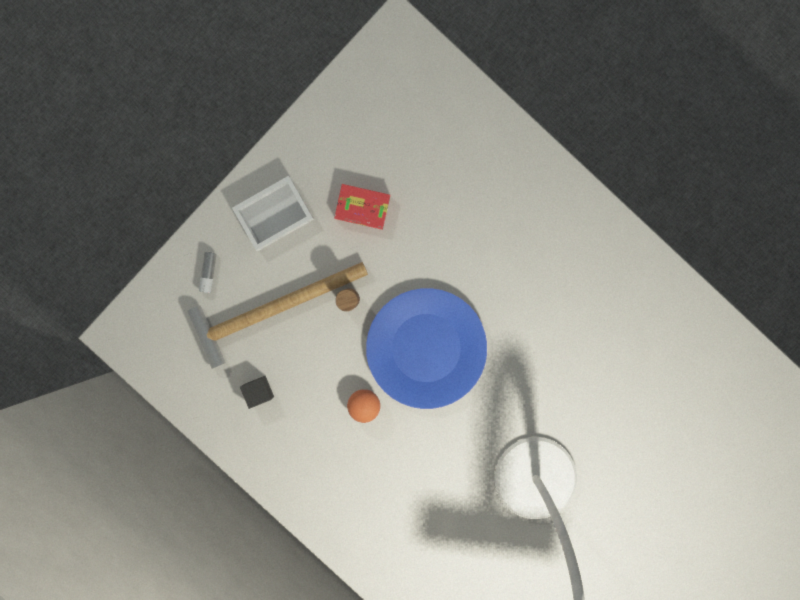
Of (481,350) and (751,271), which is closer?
(481,350)

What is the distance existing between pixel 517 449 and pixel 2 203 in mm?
1529

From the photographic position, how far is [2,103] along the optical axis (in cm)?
220.4

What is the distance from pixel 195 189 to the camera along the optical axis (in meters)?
2.21

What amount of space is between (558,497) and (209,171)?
49.49 inches

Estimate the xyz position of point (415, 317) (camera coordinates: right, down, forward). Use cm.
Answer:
(2.7, 3.1, 149.4)

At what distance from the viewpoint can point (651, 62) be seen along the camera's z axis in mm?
2193

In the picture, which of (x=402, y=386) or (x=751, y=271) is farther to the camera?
(x=751, y=271)

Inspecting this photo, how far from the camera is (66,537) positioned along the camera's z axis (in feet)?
4.32

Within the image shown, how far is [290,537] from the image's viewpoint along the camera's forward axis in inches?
80.77

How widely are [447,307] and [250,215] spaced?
38.2 centimetres

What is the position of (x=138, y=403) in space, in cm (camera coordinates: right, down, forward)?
(-62.1, 24.6, 201.4)

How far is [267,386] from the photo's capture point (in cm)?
148.1

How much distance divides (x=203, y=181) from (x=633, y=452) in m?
1.30

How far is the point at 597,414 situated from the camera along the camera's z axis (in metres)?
1.50

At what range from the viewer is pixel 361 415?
57.03 inches
